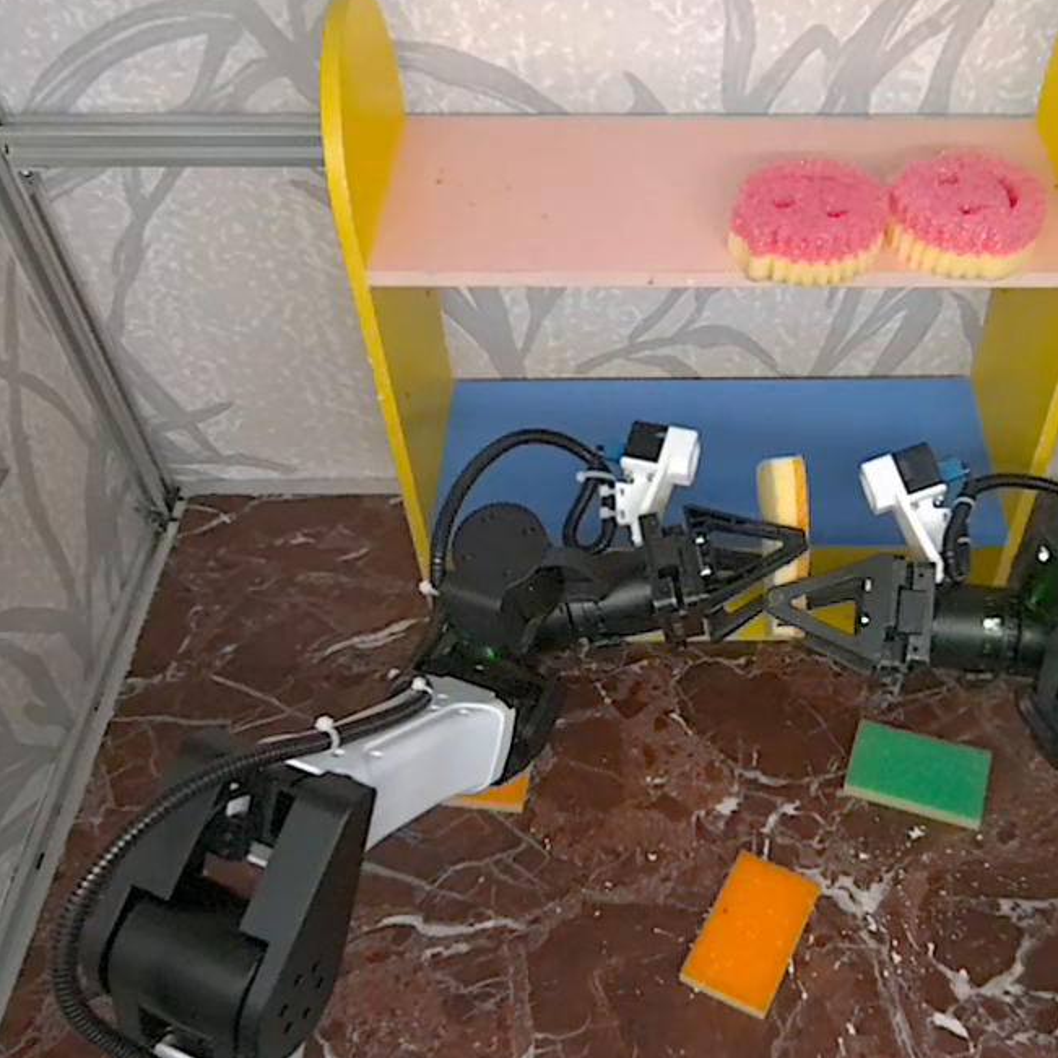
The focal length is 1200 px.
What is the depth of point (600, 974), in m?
0.911
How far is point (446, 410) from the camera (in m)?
1.115
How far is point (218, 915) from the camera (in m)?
0.521
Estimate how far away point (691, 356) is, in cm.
116.2
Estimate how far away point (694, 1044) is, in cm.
87.9
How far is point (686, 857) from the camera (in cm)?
97.1
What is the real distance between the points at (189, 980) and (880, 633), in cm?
41.2
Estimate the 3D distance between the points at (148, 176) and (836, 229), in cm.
60.4
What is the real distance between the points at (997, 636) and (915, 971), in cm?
31.8
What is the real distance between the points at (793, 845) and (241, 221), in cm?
71.4
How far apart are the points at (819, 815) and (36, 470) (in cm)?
75.6
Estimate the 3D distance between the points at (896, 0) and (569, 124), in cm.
26.9
